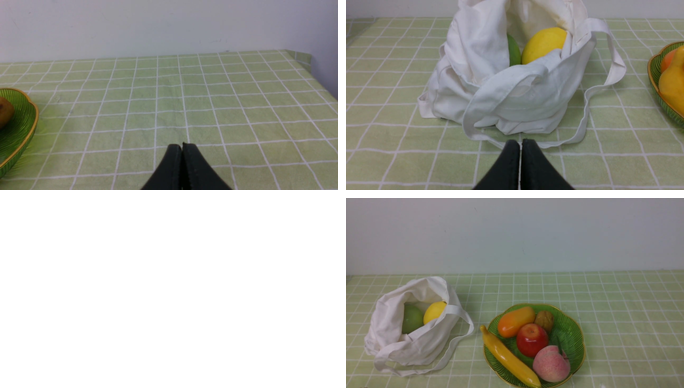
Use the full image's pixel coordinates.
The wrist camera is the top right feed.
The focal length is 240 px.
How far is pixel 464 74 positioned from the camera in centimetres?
22.4

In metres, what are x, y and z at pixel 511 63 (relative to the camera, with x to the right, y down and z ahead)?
(-0.006, -0.046, 0.318)

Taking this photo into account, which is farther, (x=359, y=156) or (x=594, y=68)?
(x=594, y=68)

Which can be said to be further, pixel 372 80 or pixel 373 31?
pixel 373 31

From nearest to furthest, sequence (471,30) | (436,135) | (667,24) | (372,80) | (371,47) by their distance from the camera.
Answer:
(471,30)
(436,135)
(372,80)
(371,47)
(667,24)

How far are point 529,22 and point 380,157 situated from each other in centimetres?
26.0

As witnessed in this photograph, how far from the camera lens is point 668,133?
0.30 metres

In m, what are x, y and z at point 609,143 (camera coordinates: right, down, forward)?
(0.111, 0.054, 0.285)

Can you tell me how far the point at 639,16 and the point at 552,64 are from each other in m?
0.40

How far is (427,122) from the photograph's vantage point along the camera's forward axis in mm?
299

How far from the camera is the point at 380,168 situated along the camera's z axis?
0.824 ft

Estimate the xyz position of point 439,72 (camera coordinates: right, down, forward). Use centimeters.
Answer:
(-7.5, -2.5, 23.5)

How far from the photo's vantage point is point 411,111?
31.3 centimetres

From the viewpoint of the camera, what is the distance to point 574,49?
11.67 inches

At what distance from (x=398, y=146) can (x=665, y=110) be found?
0.33m

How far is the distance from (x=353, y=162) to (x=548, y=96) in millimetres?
218

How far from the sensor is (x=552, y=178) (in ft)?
0.26

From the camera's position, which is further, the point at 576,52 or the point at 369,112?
the point at 369,112

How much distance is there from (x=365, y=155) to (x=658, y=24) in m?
0.59

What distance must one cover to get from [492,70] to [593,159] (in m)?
0.15

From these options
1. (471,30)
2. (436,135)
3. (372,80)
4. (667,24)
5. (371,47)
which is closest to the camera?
(471,30)

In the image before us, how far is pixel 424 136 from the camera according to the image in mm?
283

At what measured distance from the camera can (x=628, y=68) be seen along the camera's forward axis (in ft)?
1.31
